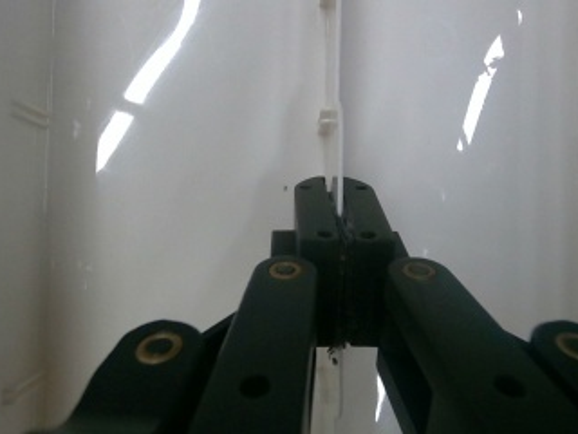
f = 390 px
depth from camera for the spot at pixel (450, 252)
I need it in cm. Number only.
=> 16.8
Can you tell how far the spot at pixel (289, 246) is from the camera (cm)? Number only.
=> 9.7
Depth reading at the spot at pixel (486, 217) (cm)? Number only.
=> 16.8
From where this photo was taken, how far away is the spot at pixel (526, 416) (cm)? Number only.
=> 4.6
Need depth of the spot at pixel (73, 259) from the camera. I need it in cm. Number only.
=> 16.8
i need the depth for the spot at pixel (419, 87)
I need it in cm. Number only.
=> 16.8
Tell me the distance between the camera and the spot at pixel (410, 223). I need it in cm. Number only.
=> 16.7
